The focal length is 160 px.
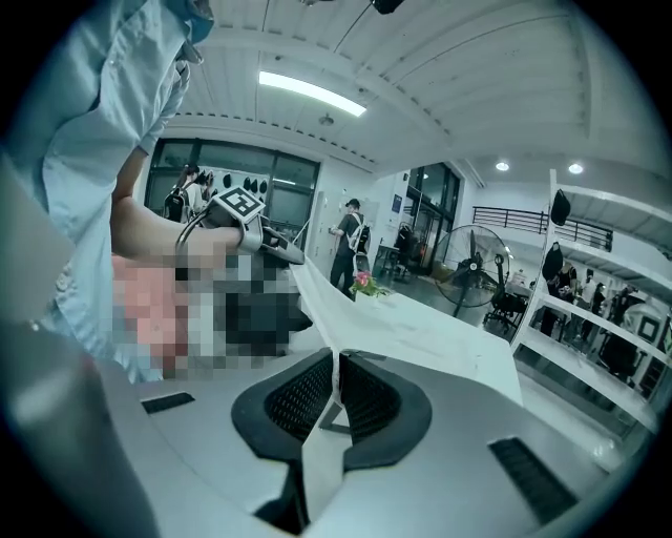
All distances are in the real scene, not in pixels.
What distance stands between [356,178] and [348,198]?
0.788 m

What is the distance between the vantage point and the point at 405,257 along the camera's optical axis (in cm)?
424.2

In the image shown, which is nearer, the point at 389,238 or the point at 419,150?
the point at 419,150

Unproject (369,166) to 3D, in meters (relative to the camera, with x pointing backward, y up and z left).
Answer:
(-3.180, 2.396, -0.719)

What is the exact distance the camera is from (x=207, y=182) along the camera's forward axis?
230.0 centimetres

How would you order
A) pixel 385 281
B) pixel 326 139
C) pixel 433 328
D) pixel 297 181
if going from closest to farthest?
pixel 433 328, pixel 326 139, pixel 297 181, pixel 385 281

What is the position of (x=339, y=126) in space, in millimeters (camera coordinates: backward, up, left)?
(-2111, 2440, -38)

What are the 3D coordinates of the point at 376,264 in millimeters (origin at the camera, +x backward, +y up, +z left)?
(-3739, 187, -937)

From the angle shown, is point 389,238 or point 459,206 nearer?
point 389,238

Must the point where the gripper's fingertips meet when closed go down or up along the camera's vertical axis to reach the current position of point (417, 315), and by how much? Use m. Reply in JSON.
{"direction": "down", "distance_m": 0.154}

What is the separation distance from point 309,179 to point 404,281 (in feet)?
11.199

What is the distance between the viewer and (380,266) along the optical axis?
156.50 inches

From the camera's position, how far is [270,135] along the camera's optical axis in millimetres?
2255

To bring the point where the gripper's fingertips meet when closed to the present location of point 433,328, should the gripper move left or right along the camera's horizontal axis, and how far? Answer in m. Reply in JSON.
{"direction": "right", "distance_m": 0.409}

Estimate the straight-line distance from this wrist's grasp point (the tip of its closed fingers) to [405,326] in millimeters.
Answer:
563

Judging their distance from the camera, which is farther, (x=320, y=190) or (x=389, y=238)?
(x=389, y=238)

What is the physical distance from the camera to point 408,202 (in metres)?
4.437

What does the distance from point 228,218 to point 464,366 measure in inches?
26.59

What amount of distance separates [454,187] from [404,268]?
456.3 cm

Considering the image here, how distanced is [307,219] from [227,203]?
3.362 meters

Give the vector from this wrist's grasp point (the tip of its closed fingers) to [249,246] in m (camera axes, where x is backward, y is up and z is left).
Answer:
(-0.105, 0.090, 0.121)

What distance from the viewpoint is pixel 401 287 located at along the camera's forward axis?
3.352 meters

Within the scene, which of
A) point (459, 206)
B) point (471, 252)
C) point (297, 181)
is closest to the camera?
point (471, 252)

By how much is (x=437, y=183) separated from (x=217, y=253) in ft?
22.215

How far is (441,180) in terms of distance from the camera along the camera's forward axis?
484.6cm

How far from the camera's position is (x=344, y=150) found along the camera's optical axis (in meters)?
2.877

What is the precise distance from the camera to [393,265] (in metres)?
4.163
